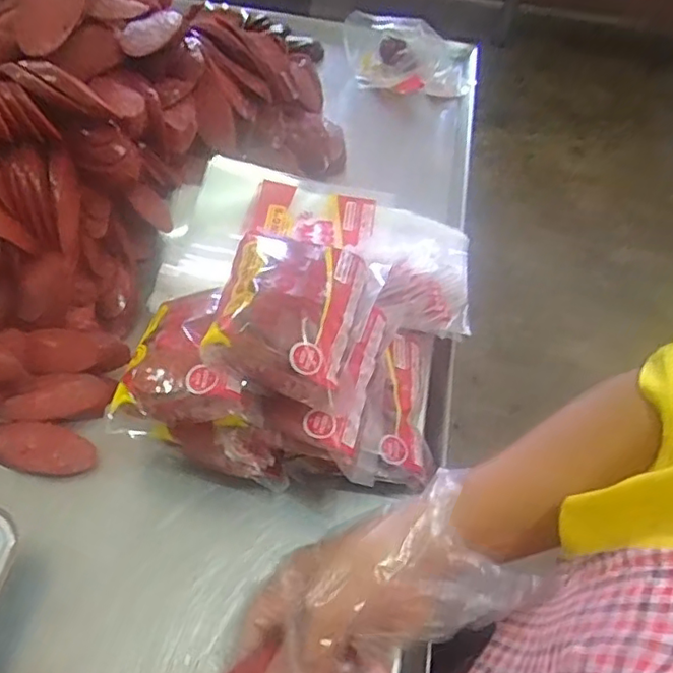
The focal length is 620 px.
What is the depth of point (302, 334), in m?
0.400
